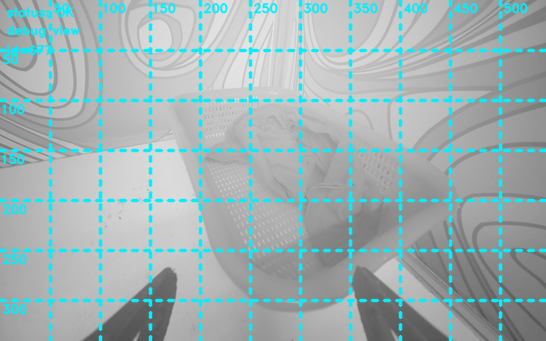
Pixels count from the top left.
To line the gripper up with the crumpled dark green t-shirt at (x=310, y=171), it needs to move 7.5 cm to the right.
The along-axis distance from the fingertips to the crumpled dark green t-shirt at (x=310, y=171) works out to 19.1 cm.
